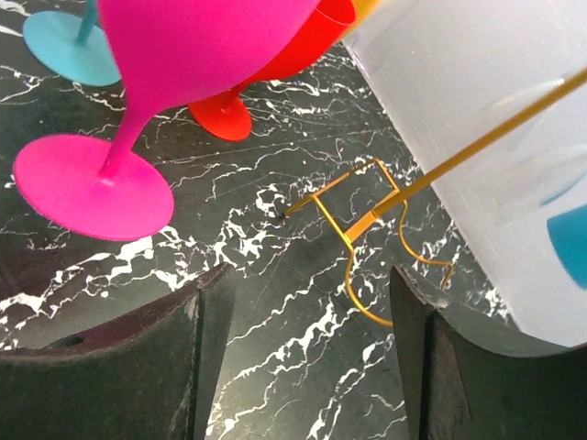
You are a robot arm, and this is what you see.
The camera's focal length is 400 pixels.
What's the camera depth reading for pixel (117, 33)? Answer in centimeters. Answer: 15.6 cm
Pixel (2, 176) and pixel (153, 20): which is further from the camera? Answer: Pixel (2, 176)
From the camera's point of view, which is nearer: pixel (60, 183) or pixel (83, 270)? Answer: Pixel (60, 183)
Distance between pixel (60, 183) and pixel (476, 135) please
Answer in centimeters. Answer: 60.4 cm
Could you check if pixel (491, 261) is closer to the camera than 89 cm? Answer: Yep
